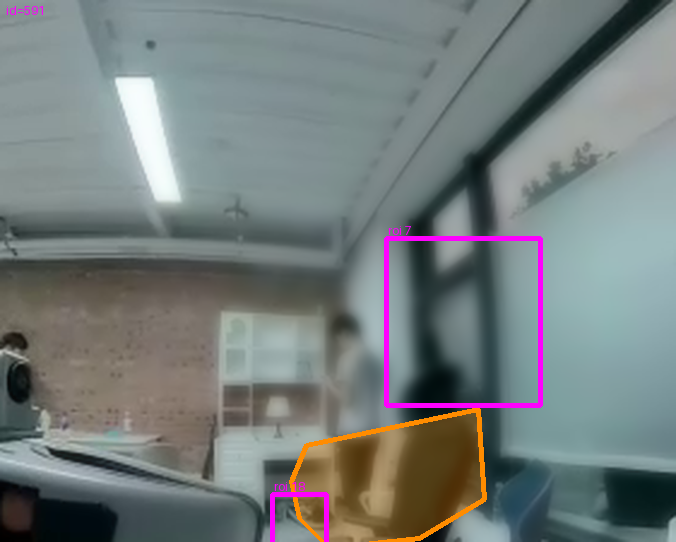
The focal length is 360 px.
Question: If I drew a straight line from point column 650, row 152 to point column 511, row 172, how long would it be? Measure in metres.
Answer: 0.94 metres

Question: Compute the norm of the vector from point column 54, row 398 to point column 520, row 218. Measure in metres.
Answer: 4.19 metres

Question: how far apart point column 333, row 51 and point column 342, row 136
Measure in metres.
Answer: 0.72 metres

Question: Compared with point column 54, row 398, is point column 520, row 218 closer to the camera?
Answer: Yes

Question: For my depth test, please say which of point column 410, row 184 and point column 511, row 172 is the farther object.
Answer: Point column 410, row 184

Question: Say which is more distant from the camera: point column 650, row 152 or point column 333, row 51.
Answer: Point column 333, row 51

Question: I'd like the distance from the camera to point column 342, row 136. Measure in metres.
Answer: 2.69 metres

